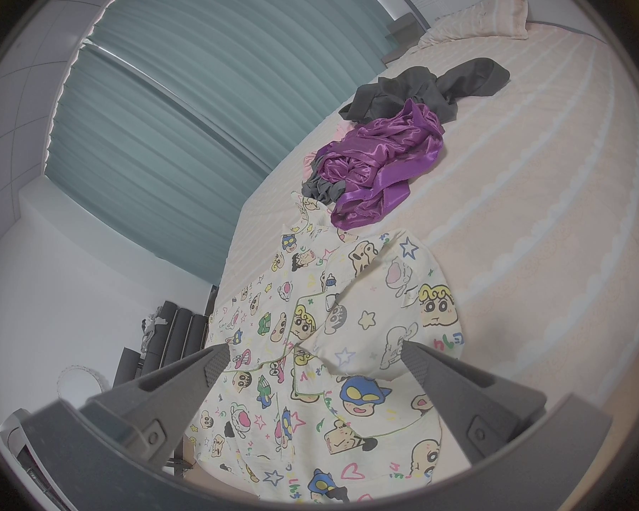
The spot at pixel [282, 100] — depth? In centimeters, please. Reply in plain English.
It's roughly 112.7cm from the lens.
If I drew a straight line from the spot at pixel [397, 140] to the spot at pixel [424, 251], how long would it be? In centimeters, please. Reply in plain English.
roughly 21.3cm
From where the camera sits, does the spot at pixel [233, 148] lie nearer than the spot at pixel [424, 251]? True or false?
False.
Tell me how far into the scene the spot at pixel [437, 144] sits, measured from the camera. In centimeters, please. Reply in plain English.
Maybe 24.4cm.
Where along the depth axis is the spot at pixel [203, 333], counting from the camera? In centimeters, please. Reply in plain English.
Close to 172.8cm.
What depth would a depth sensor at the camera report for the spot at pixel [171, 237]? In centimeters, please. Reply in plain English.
The spot at pixel [171, 237] sits about 166.2cm away.
